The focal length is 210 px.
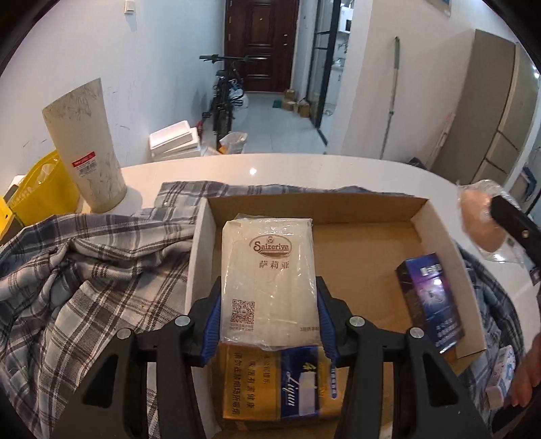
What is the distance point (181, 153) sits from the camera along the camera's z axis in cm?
107.0

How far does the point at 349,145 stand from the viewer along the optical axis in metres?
1.309

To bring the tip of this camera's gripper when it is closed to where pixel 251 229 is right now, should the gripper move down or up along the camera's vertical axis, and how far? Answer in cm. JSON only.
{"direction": "up", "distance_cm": 3.4}

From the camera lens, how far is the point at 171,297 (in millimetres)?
155

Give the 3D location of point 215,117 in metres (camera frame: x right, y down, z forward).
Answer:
(-0.439, -0.894, 1.471)

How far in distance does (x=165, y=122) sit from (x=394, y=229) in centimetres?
152.2

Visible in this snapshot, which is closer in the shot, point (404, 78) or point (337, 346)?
point (337, 346)

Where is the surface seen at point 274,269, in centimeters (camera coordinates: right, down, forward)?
(0.2, 2.1, 10.5)

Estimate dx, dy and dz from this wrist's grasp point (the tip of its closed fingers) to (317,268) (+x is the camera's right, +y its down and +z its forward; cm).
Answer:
(4.1, 0.1, 4.6)

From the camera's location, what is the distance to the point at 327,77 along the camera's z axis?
1.737m

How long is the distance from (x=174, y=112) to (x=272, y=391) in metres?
1.751

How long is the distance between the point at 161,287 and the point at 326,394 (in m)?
0.154

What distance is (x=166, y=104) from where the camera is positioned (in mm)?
1145

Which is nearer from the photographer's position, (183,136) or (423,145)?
(183,136)

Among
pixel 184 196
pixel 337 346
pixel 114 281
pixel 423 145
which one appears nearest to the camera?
pixel 337 346

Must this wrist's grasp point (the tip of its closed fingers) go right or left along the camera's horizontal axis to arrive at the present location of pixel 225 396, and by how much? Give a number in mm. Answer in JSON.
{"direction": "left", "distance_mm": 27}

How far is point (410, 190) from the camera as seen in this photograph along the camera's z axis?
29.3cm

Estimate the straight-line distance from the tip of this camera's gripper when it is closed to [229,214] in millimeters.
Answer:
78

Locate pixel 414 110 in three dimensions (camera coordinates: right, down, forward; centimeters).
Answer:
(101.5, -83.2, 102.8)

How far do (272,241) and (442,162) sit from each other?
1.930m

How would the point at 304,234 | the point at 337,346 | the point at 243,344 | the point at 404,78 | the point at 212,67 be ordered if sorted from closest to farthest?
the point at 337,346 < the point at 243,344 < the point at 304,234 < the point at 404,78 < the point at 212,67

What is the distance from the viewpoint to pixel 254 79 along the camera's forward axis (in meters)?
3.016

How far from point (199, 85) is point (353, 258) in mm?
2431

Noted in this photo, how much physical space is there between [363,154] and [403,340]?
1532 millimetres

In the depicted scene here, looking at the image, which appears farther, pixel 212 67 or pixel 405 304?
pixel 212 67

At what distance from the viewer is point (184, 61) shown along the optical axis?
1.251 meters

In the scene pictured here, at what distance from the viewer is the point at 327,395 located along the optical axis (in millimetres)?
96
